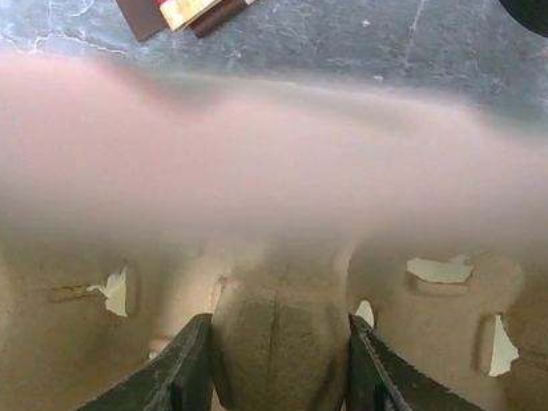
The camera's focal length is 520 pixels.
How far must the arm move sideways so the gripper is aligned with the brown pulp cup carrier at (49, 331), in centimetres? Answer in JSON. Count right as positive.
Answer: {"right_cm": -7.8}
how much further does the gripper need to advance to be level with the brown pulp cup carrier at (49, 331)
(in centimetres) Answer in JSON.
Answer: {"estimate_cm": 1.3}
